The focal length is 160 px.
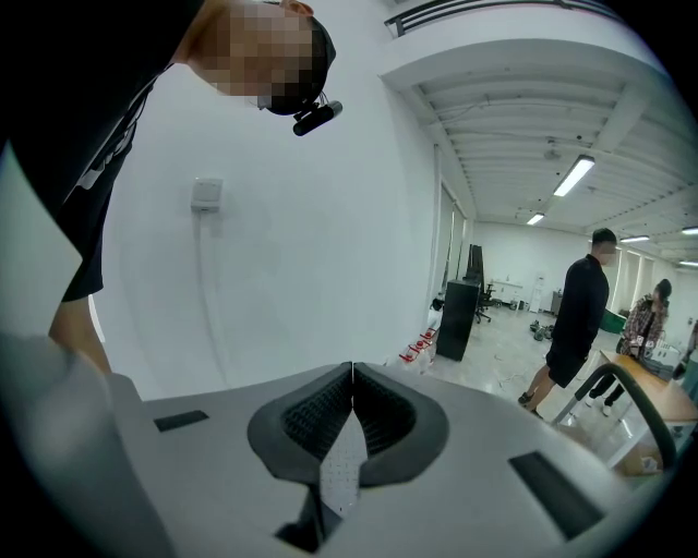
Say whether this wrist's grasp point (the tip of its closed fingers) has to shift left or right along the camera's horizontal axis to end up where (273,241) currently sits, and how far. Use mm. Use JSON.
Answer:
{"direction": "left", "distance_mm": 272}

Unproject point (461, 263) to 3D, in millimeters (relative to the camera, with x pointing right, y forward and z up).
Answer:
(3276, 4420, 560)

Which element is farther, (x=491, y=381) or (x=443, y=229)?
(x=443, y=229)

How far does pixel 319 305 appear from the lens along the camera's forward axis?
74.0 centimetres

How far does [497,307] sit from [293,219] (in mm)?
5913

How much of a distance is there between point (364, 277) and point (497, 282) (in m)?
5.395

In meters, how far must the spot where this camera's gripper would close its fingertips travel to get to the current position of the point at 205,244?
0.534

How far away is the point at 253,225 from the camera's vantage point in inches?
18.82

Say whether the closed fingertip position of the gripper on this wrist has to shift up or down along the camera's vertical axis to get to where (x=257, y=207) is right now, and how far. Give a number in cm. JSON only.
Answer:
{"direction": "up", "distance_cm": 29.8}

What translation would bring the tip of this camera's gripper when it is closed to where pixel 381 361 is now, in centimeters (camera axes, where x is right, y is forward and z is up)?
(24.7, 120.2, -62.2)

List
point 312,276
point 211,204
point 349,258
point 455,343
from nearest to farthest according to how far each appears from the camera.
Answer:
point 211,204 → point 312,276 → point 349,258 → point 455,343

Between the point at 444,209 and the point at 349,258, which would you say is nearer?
the point at 349,258

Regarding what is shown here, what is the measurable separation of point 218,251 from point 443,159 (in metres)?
2.592

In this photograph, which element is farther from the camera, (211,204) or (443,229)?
(443,229)

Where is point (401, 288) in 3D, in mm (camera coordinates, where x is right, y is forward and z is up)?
(405, 1329, -54)

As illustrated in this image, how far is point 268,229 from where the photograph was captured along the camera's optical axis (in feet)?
1.697

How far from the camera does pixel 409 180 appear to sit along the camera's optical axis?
1145mm

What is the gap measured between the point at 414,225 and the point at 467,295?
1193 millimetres

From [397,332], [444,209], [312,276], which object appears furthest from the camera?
[444,209]

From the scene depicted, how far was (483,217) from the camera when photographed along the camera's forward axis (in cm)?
414.9

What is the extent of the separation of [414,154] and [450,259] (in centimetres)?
302.2

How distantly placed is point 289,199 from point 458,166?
112.68 inches

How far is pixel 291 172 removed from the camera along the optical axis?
1.720 feet

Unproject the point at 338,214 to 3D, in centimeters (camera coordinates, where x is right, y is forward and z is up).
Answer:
(-6.5, 72.2, 31.0)

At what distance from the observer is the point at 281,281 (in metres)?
0.590

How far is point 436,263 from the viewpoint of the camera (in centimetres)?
274.6

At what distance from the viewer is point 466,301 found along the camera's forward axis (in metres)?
1.807
